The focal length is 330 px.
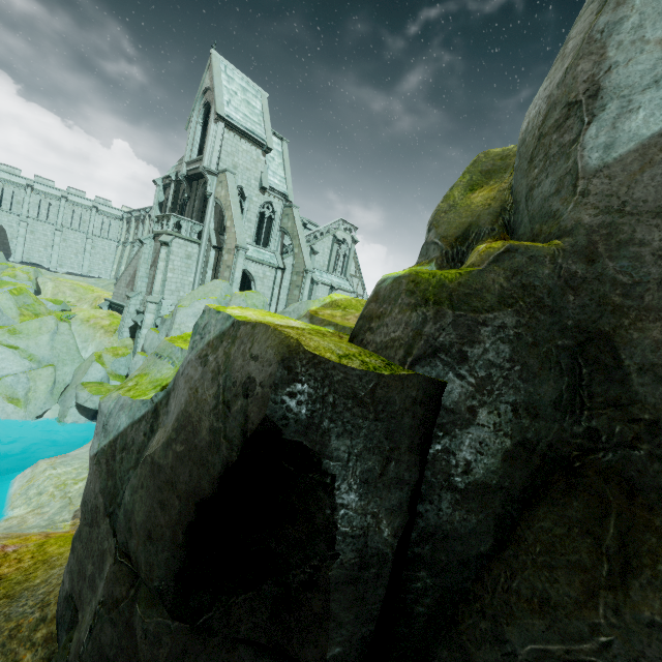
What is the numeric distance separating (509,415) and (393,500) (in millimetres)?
975

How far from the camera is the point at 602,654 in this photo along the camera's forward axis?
68.9 inches

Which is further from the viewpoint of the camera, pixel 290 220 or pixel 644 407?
pixel 290 220

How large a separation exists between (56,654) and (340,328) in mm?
4948

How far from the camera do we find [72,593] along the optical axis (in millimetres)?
3979

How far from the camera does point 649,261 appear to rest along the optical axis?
200 cm

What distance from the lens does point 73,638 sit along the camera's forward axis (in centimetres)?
361

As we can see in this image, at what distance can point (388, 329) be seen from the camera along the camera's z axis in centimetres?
254

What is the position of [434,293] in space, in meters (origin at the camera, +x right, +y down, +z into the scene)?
(0.74, -0.27, 2.36)

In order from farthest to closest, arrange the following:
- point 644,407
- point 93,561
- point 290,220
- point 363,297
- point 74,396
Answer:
point 363,297, point 290,220, point 74,396, point 93,561, point 644,407

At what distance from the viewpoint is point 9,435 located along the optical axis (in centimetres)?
1891

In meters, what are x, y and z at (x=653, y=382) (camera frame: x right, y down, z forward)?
(1.87, 0.30, 1.92)

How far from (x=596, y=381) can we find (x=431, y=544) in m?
1.57

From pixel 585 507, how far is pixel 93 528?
16.1 feet

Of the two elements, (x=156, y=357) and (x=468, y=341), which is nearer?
(x=468, y=341)

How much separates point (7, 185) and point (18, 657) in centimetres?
5936

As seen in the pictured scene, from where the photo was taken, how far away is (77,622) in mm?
3752

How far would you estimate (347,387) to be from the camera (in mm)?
2066

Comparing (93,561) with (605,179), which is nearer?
(605,179)

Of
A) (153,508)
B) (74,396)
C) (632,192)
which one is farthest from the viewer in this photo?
(74,396)

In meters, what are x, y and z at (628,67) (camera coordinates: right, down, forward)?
(2.06, -1.82, 2.29)

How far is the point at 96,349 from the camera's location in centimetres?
2473

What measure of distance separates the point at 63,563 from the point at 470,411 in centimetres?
698
